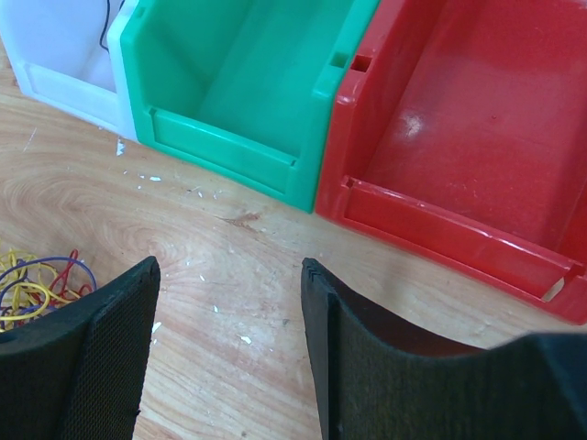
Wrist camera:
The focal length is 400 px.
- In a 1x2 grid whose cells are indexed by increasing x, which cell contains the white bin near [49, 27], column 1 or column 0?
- Column 0.
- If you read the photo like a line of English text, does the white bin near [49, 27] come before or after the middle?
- Before.
